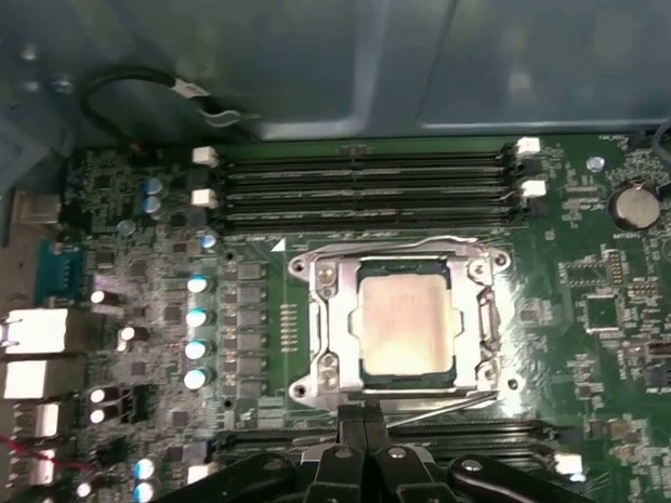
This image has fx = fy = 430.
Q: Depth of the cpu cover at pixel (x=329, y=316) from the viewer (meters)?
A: Approx. 0.19 m
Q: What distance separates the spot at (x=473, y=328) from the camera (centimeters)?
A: Approx. 19 cm
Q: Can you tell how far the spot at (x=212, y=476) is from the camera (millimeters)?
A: Approx. 98 mm
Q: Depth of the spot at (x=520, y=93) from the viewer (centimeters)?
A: Approx. 18 cm
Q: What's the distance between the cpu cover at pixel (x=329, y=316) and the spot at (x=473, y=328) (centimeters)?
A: Approx. 6 cm
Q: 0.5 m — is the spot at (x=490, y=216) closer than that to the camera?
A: Yes
